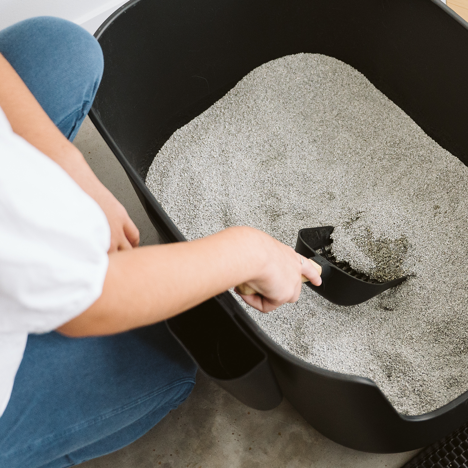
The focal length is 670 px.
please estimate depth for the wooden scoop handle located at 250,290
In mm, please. 771 millimeters.
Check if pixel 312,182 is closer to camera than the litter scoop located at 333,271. No.
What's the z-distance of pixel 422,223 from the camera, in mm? 1216 millimeters.
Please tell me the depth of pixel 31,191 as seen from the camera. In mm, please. 547 millimeters.
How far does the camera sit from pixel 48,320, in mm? 564 millimeters.
